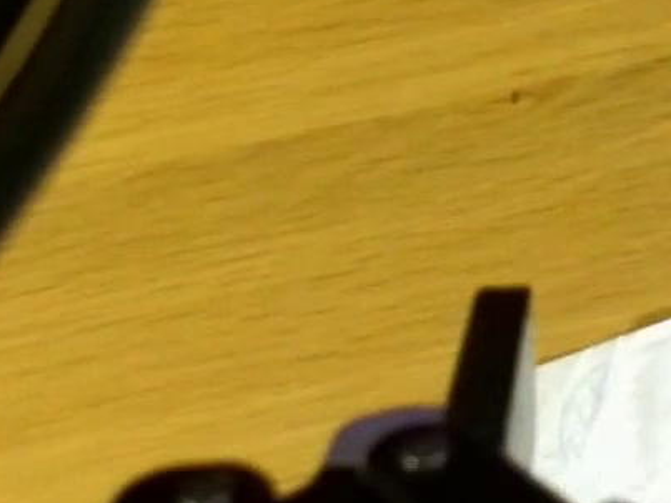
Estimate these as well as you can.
How much is the distance from the surface at x=180, y=127 to the surface at x=287, y=335 (inches)? Answer in JSON.
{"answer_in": 3.1}

How far is the surface at x=315, y=224 from where the picture was taken (inches)? Answer in JSON.
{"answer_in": 16.9}

What is the true 3D distance from the surface at x=130, y=220 to the surface at x=315, y=224 (inches)? Answer in JSON.
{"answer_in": 2.4}

What's the distance to the surface at x=130, y=220 from the camera position (inches)? Answer in JSON.
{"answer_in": 17.4}

Tell me how far it is between the surface at x=397, y=94 and the surface at x=398, y=345. [inches] Answer in JSON.
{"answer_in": 3.4}

What's the distance to the surface at x=398, y=345 from the camera position (inches)? Answer in JSON.
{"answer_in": 16.9}

Guess how far the surface at x=180, y=127 is from the lens. [inches] Answer in JSON.
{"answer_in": 17.1}

